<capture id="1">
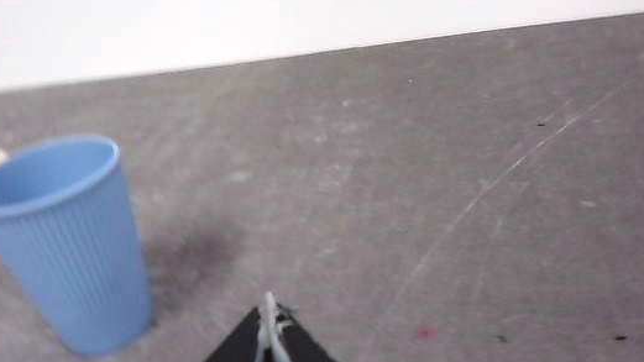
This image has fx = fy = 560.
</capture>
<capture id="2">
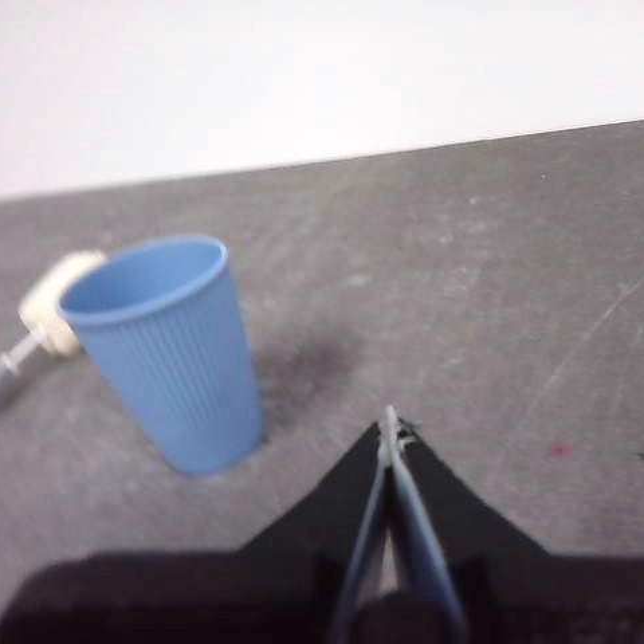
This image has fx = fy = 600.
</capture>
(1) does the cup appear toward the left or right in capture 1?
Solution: left
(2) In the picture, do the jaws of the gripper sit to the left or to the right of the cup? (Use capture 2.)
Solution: right
